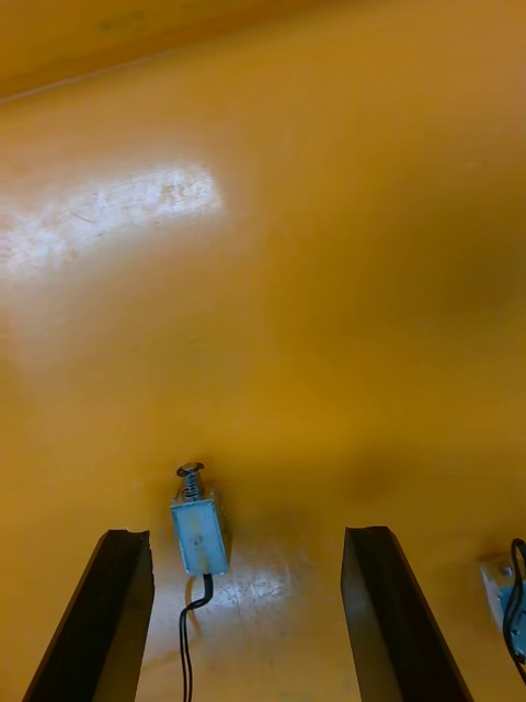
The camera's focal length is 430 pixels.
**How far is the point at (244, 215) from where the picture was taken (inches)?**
4.0 inches

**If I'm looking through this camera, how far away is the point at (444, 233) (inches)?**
3.9 inches

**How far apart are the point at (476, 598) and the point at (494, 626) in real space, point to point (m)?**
0.011 meters

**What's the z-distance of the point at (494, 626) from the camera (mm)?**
120 millimeters

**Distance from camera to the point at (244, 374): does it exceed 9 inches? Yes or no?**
no

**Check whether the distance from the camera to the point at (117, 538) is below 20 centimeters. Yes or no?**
yes

